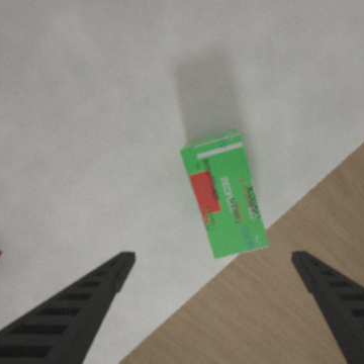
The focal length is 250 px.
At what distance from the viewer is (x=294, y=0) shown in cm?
18.2

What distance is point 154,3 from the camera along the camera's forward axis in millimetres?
196

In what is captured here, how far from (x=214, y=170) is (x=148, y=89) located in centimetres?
9.3

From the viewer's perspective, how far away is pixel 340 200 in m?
0.930

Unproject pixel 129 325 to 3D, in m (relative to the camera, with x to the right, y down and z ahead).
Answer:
(-0.056, 0.158, 0.286)

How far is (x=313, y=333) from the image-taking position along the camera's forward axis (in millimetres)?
1113

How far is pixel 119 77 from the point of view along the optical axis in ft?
0.703

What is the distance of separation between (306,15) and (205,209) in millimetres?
165

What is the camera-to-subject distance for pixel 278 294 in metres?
1.079

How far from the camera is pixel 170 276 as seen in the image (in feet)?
0.859

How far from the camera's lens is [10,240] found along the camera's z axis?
0.895ft

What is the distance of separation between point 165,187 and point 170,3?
0.482 feet

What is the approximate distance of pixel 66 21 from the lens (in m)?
0.208

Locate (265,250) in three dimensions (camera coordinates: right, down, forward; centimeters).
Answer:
(35.1, 28.7, 102.8)

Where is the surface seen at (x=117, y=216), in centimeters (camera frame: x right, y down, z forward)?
(-6.1, 3.4, 25.0)
